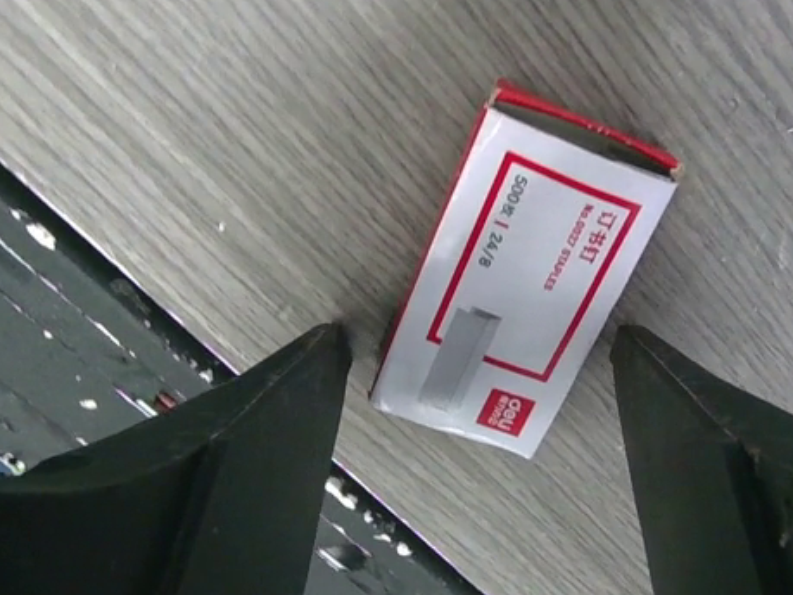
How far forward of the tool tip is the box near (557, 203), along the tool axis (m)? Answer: 0.007 meters
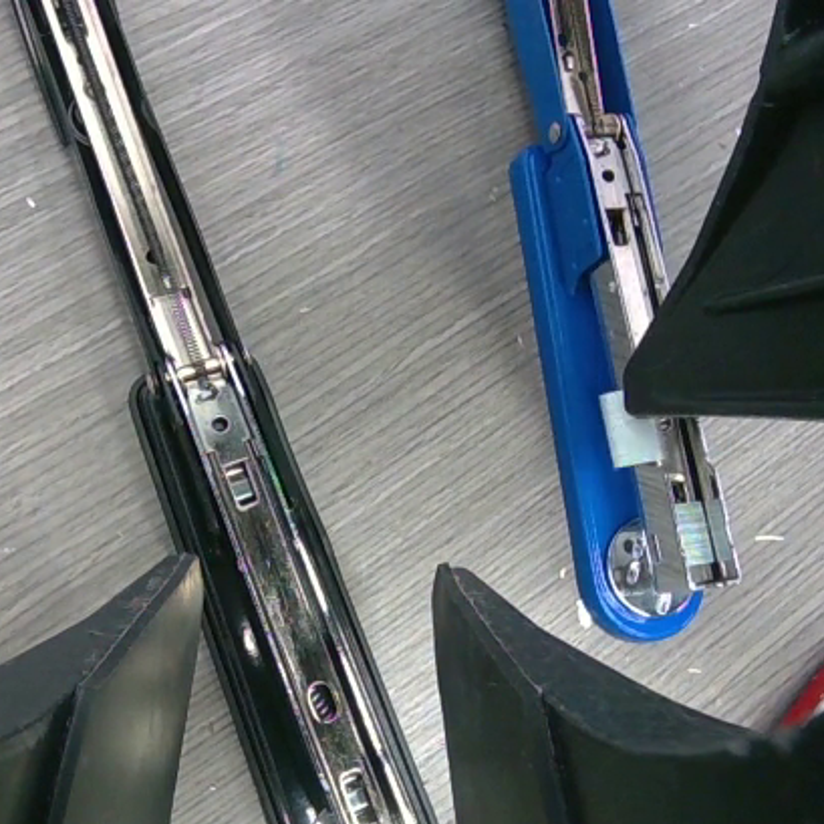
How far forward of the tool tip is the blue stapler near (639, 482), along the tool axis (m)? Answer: 0.056 meters
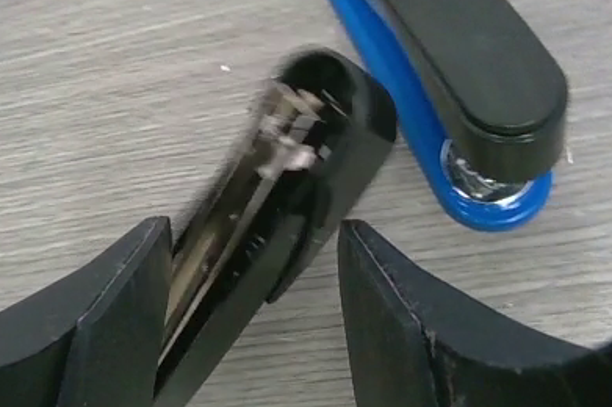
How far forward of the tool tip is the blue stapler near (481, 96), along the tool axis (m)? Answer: 0.023 meters
